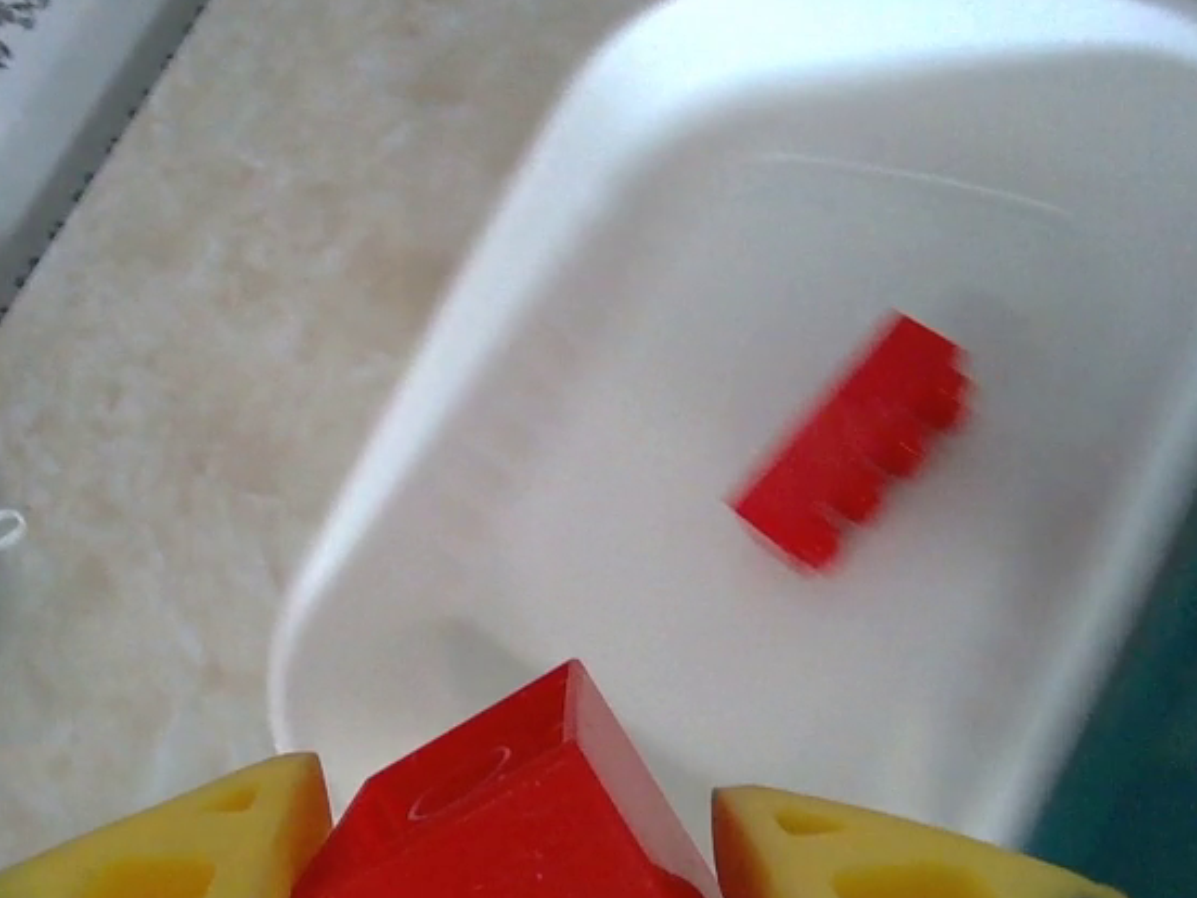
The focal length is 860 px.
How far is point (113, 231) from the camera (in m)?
0.414
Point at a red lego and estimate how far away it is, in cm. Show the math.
Position in the image: (868, 434)
Edges: (775, 543), (951, 343)
Span in pixels = √((951 − 775)² + (543 − 343)²) = 266 px
Actual span ≈ 6.3 cm
Depth = focal length × actual span ÷ span in pixels = 860 × 6.3 ÷ 266 = 20.4 cm
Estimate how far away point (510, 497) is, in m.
0.271
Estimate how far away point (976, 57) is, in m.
0.204
